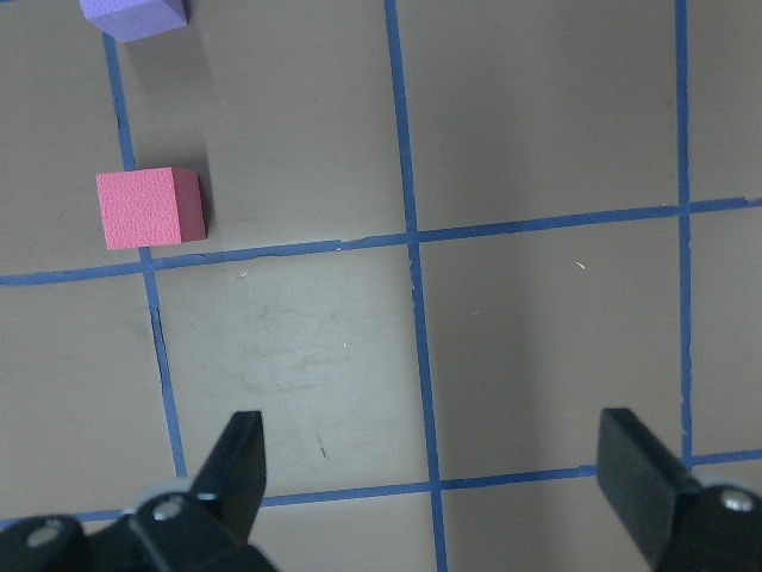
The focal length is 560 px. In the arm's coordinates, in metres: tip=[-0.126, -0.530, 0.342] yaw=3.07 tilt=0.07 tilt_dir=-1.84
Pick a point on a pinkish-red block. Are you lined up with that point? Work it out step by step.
Pinkish-red block: pixel (150, 206)
Going straight down, the gripper lands at: (407, 274)
Error right in the image ≈ -0.200 m
Error up in the image ≈ 0.064 m
Image right, in the arm's axes = (cos(yaw), sin(yaw)) = (cos(3.07), sin(3.07)) = (-0.997, 0.072)
Image up, in the arm's axes = (-sin(yaw), cos(yaw)) = (-0.072, -0.997)
Move = error right × image right + error up × image up = -0.200 × (-0.997, 0.072) + 0.064 × (-0.072, -0.997) = (0.195, -0.078) m
Goal = tip + move = (-0.126, -0.530) + (0.195, -0.078) = (0.069, -0.608) m
Length of the move = √(0.195² + (-0.078)²) = 0.210 m
Lined up (within 0.02 m)? 0.210 ≥ 0.02, so no
